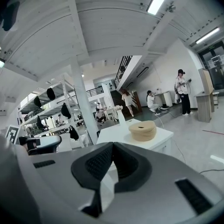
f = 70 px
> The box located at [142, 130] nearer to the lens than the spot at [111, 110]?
yes
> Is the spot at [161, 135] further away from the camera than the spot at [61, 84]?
no
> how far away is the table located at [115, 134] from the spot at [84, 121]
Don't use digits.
forty-one inches
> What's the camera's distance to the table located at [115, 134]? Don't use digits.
twenty-seven inches
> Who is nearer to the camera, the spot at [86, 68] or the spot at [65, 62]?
the spot at [65, 62]
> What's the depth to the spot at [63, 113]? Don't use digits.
thirty-eight inches
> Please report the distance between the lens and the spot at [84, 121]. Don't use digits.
fifty-eight inches
